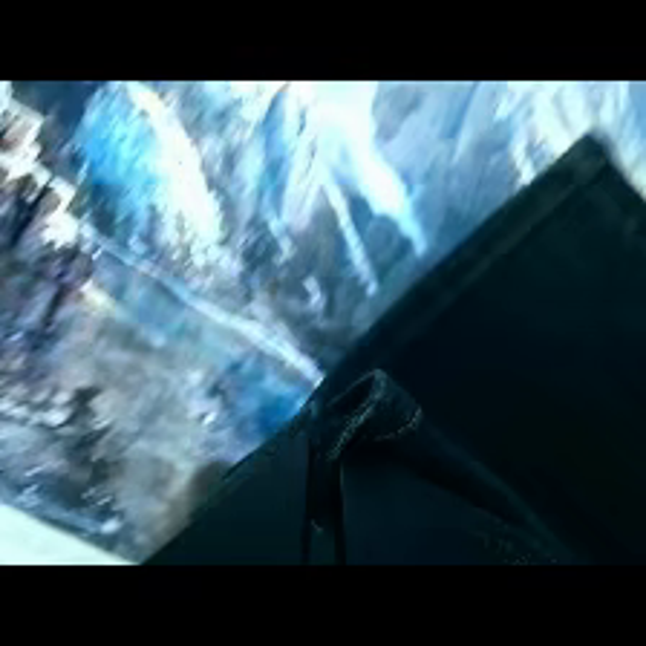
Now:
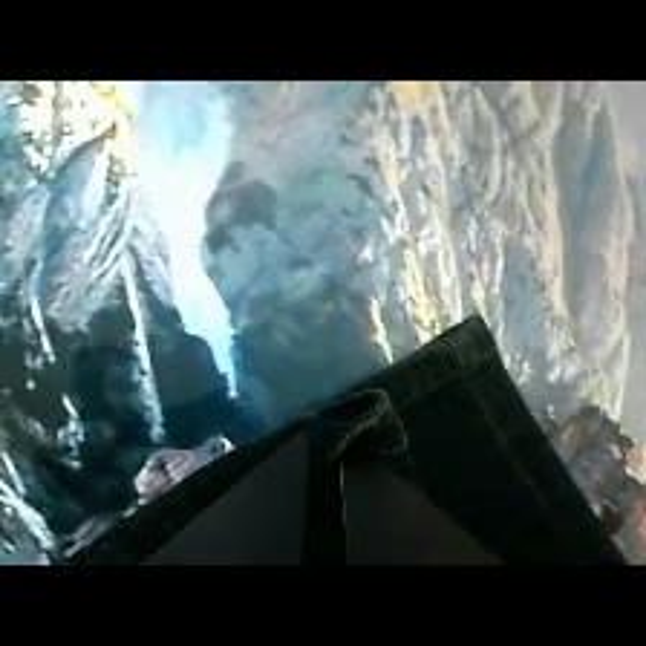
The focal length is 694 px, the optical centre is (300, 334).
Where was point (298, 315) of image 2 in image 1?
[455, 178]
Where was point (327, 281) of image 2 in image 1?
[472, 146]
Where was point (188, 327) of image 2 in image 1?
[375, 208]
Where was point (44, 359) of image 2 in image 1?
[283, 255]
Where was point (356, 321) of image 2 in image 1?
[503, 171]
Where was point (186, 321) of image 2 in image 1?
[372, 205]
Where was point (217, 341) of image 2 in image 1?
[399, 213]
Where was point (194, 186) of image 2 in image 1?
[354, 105]
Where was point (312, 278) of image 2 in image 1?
[460, 147]
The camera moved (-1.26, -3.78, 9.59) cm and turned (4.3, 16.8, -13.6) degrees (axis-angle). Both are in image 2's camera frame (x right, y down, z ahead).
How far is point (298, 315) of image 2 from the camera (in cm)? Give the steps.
Same point in image 1: (455, 178)
Lens distortion: small
Corrected for the turn = (455, 178) rotated by (-4.3, -16.8, 13.6) degrees = (275, 251)
Disparity in y = 251 - 315 = -64 px
Pixels from centre = 251 - 334 = -83 px
Depth = (focal length × move down - pixels from centre × move ahead) / disparity = (694 × (-3.78) - (-83) × 9.59) / (-64) = (-2623.32 - (-795.97)) / (-64) = -1827.35 / (-64) = 28.6 cm
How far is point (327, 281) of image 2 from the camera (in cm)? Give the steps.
Same point in image 1: (472, 146)
Lens distortion: small
Corrected for the turn = (472, 146) rotated by (-4.3, -16.8, 13.6) degrees = (297, 226)
Disparity in y = 226 - 281 = -55 px
Pixels from centre = 226 - 334 = -108 px
Depth = (focal length × move down - pixels from centre × move ahead) / disparity = (694 × (-3.78) - (-108) × 9.59) / (-55) = (-2623.32 - (-1035.72)) / (-55) = -1587.6 / (-55) = 28.9 cm
